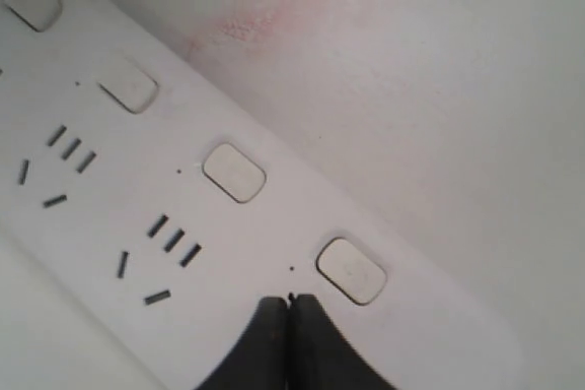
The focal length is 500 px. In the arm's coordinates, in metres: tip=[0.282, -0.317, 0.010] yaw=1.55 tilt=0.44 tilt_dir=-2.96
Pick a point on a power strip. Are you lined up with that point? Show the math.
Power strip: pixel (237, 234)
Where the gripper would land: (300, 332)
Error right in the image ≈ -0.018 m
Error up in the image ≈ 0.030 m
Image right, in the arm's axes = (cos(yaw), sin(yaw)) = (cos(1.55), sin(1.55)) = (0.021, 1.000)
Image up, in the arm's axes = (-sin(yaw), cos(yaw)) = (-1.000, 0.021)
Move = error right × image right + error up × image up = -0.018 × (0.021, 1.000) + 0.030 × (-1.000, 0.021) = (-0.030, -0.017) m
Target = tip + move = (0.282, -0.317) + (-0.030, -0.017) = (0.252, -0.334) m
Length of the move = √((-0.030)² + (-0.017)²) = 0.034 m
Lined up (within 0.02 m)? 0.034 ≥ 0.02, so no
